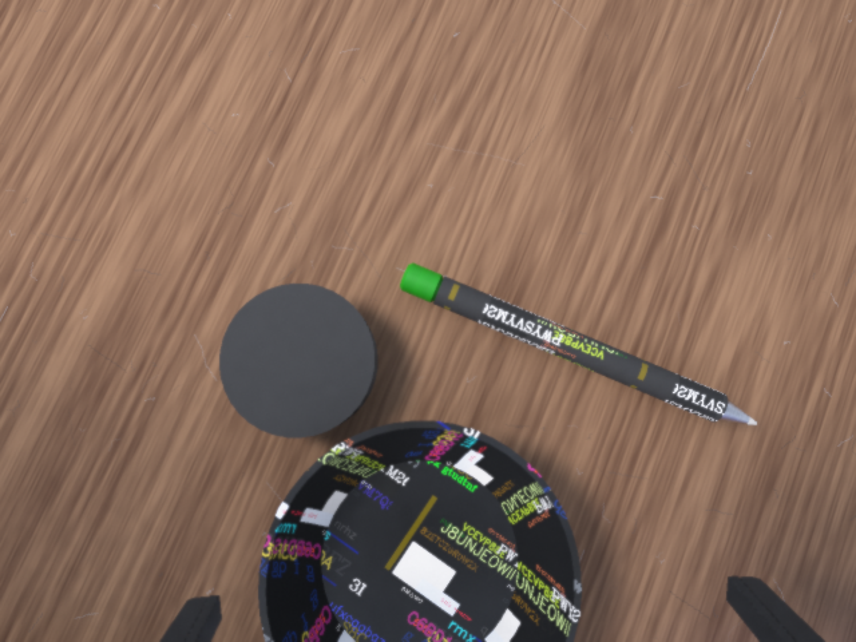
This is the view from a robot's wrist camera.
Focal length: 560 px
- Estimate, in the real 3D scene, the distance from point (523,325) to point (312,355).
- 61 mm
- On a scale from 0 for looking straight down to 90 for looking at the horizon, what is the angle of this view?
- 7°
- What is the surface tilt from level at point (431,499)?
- 0°
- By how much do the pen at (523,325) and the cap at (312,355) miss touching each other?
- 14 mm
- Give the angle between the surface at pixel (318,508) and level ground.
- 57°
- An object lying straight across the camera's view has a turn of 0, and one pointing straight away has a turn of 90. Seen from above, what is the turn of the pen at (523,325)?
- 23°
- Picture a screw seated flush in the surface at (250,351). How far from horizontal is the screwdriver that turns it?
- 90°
